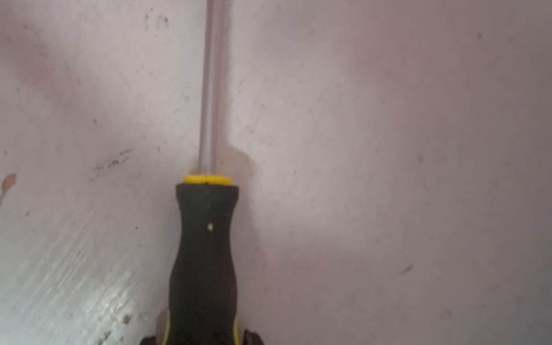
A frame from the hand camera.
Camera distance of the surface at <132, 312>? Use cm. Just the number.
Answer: 9.2
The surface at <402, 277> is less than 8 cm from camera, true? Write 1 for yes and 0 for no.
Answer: 0
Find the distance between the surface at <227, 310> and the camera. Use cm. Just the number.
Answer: 7.8
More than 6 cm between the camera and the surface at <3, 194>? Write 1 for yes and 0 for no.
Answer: 1
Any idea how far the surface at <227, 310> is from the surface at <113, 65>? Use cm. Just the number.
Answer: 7.5
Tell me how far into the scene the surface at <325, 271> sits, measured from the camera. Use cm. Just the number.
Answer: 10.4
